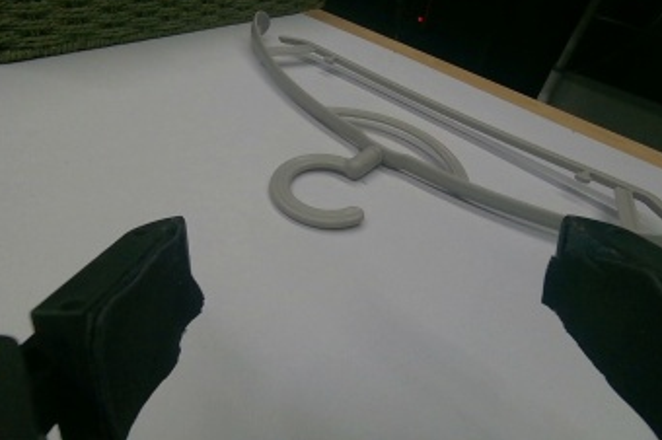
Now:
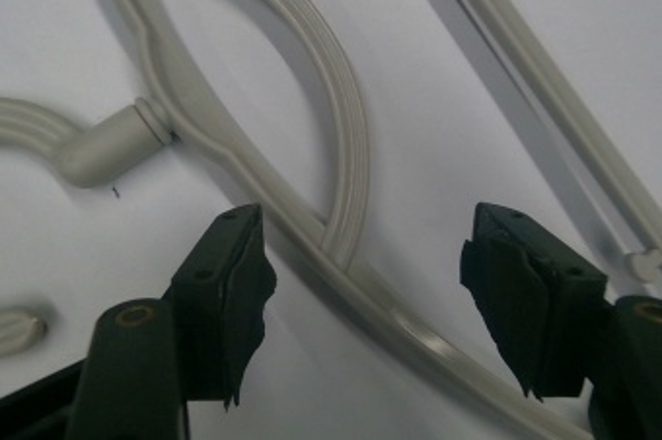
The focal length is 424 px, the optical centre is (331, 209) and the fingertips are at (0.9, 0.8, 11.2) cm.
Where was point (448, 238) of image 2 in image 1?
[501, 185]
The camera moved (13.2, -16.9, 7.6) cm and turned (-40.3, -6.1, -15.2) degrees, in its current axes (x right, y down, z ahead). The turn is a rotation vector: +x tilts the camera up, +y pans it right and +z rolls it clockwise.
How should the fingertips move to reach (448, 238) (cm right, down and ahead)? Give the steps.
Same point in image 1: (501, 185)
Lens distortion: small
With the camera's turn undone = (501, 185) rotated by (40.3, 6.1, 15.2) degrees = (674, -118)
Disparity in y = -118 - 238 = -356 px
Pixels from centre = -118 - 209 = -327 px
Depth = (focal length × move down - pixels from centre × move ahead) / disparity = (424 × (-16.9) - (-327) × 7.6) / (-356) = (-7165.6 - (-2485.2)) / (-356) = -4680.4 / (-356) = 13.1 cm
Right of the camera = (x - centre x) × depth / focal length = (448 - 331) × 13.1 / 424 = 3.6 cm
Down from the camera = (y - centre y) × depth / focal length = (238 - 209) × 13.1 / 424 = 0.9 cm
From the fingertips = (right, down, depth) - fingertips = (3.6, 0.9, 13.1) - (0.9, 0.8, 11.2) = (2.7, 0.1, 1.9) cm
Between the fingers? no
